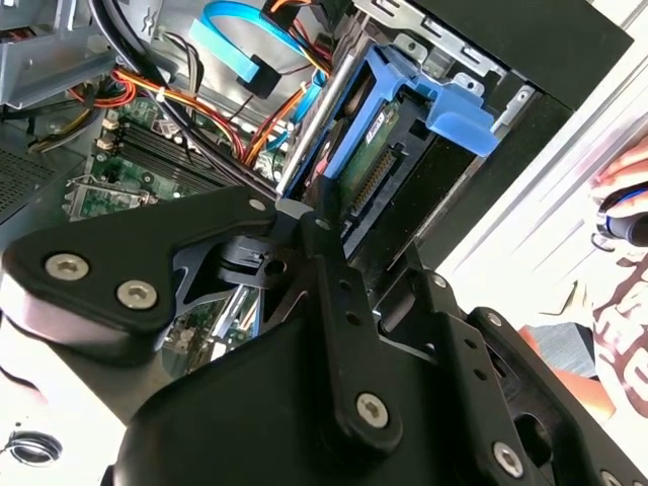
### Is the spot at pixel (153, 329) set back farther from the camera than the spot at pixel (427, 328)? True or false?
false

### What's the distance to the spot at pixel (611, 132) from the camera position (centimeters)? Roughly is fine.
37 centimetres

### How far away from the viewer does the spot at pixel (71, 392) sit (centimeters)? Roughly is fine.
6 centimetres

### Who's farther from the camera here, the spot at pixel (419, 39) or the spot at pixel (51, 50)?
the spot at pixel (51, 50)

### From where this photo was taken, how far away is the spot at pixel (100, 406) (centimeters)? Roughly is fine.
6 centimetres

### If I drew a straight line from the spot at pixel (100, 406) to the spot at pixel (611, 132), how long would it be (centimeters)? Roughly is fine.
46 centimetres

